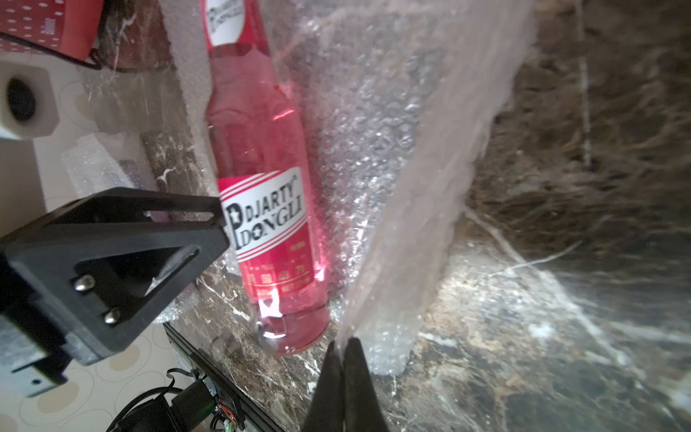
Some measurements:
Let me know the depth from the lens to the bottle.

0.122 m.

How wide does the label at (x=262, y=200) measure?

0.044 m.

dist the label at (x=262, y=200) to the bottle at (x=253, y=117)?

0.039 m.

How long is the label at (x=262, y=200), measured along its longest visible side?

0.065 m.

